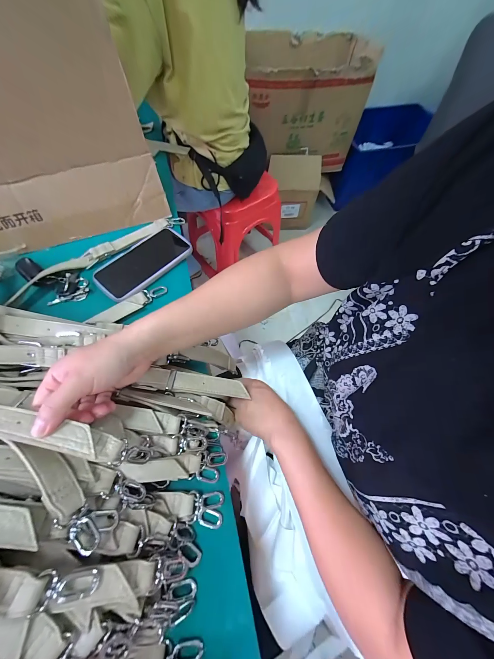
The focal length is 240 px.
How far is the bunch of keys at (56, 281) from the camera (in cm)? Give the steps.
Edges: (16, 270), (90, 288)
Physical size ≈ 13.0 cm
Apparent size = √((90 − 16)² + (288 − 270)²) = 76 px
Depth = focal length × physical size ÷ apparent size = 240 × 13.0 ÷ 76 = 41.1 cm
